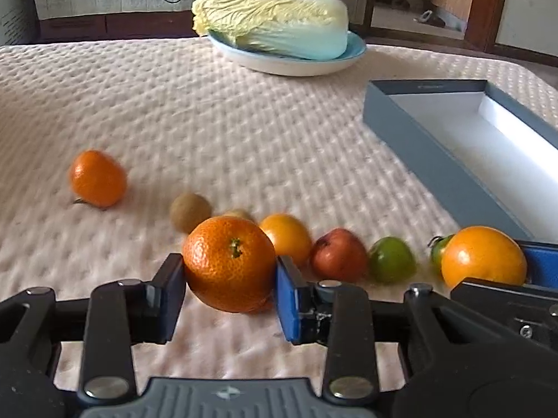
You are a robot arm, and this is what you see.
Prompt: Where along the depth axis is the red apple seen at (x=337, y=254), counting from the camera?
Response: It's 0.215 metres away.

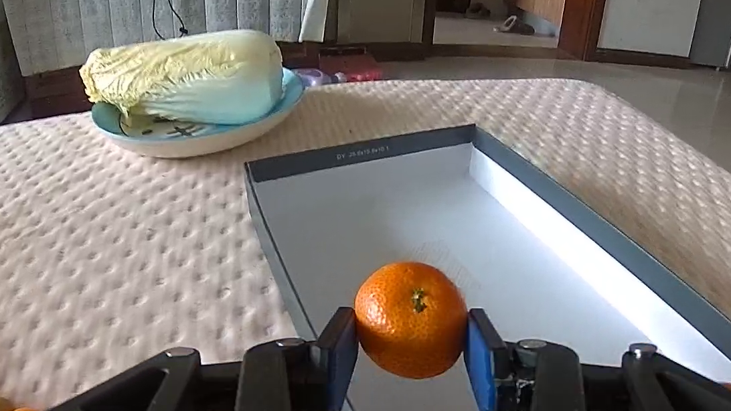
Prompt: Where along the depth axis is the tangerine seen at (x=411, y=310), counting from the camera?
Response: It's 0.141 metres away.

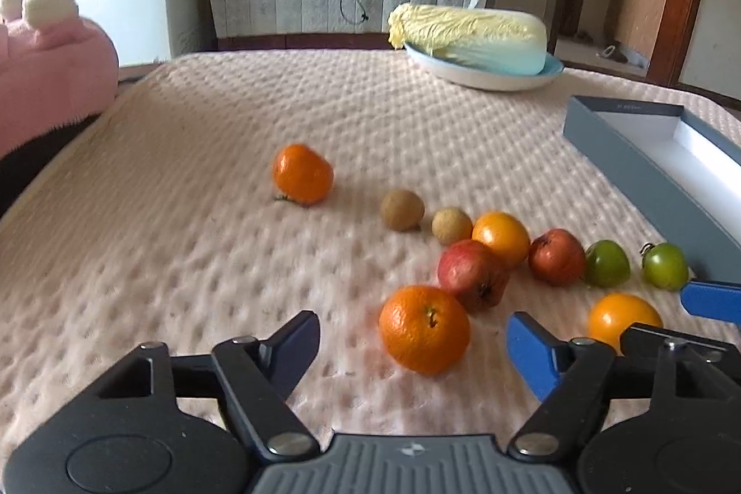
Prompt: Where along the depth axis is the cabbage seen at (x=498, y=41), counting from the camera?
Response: It's 0.454 metres away.

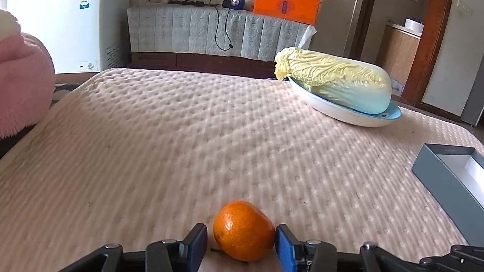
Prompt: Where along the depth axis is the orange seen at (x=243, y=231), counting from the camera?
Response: It's 0.145 metres away.

